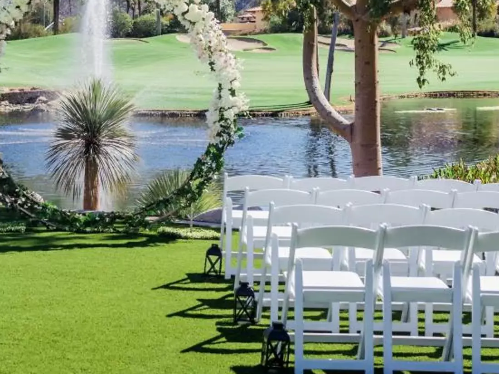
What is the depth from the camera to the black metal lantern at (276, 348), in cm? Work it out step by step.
Opposite edges: (279, 322), (273, 369)
Actual size across the line of sight ≈ 28.3 cm
Apparent size = √((279 − 273)² + (369 − 322)²) = 47 px
Focal length ≈ 1140 px
Distance from the camera = focal length × actual size ÷ apparent size = 1140 × 28.3 ÷ 47 = 686.4 cm
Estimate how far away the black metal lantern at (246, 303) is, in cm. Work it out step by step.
Opposite edges: (246, 282), (244, 323)
Actual size across the line of sight ≈ 30.2 cm
Apparent size = √((246 − 244)² + (323 − 282)²) = 41 px
Distance from the camera = focal length × actual size ÷ apparent size = 1140 × 30.2 ÷ 41 = 839.7 cm
